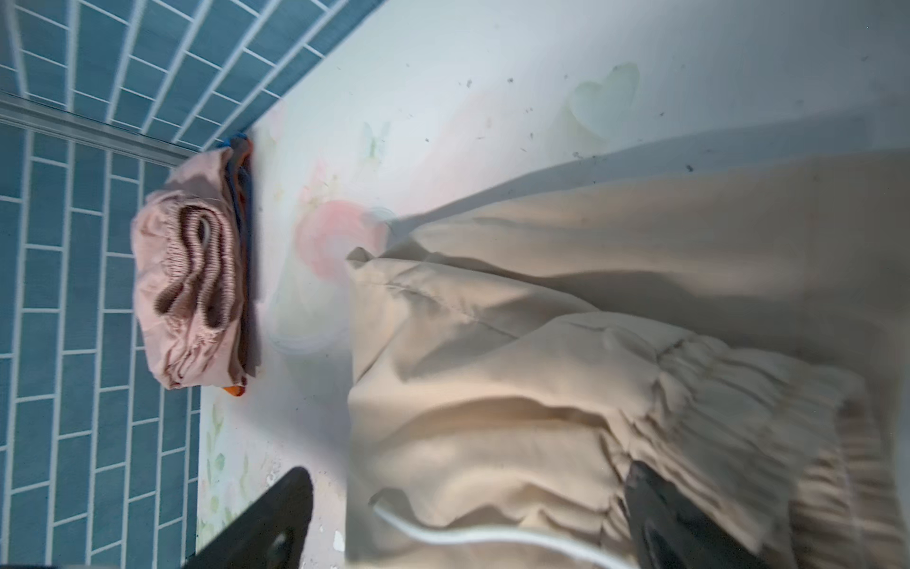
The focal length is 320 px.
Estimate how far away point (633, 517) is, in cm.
8.7
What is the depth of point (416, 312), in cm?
19.0
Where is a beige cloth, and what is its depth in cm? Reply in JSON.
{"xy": [187, 297], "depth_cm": 39.0}
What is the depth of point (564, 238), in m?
0.163
